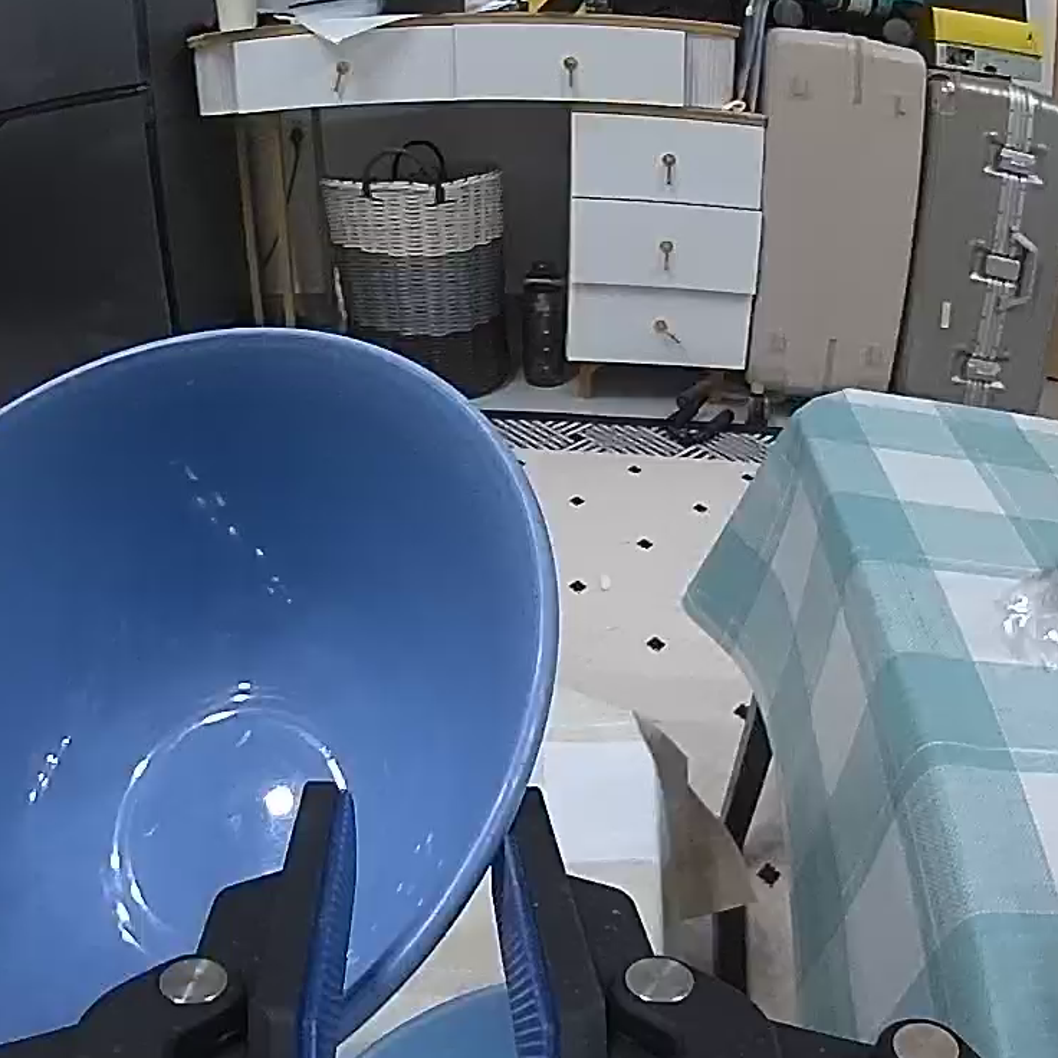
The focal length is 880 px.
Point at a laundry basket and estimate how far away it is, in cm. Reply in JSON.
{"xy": [413, 236], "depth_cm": 150.2}
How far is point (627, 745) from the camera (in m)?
0.45
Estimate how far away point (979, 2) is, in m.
1.12
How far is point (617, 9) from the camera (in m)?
1.27
